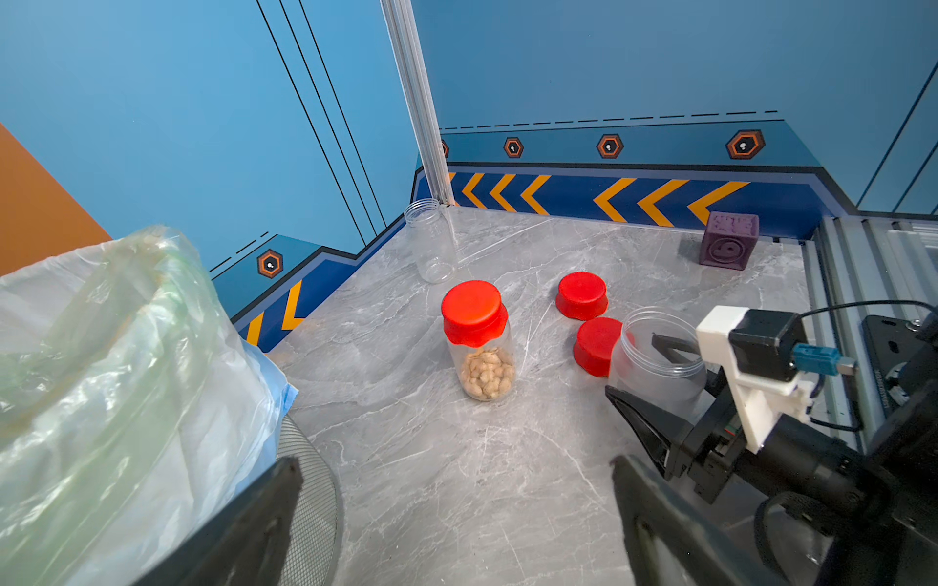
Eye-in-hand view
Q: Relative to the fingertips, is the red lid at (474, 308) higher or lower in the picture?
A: higher
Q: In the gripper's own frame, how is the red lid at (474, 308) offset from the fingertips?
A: 1.5 cm right; 8.3 cm down; 23.2 cm forward
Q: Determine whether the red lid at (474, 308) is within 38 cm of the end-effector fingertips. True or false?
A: true
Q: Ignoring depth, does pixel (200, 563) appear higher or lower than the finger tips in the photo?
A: lower
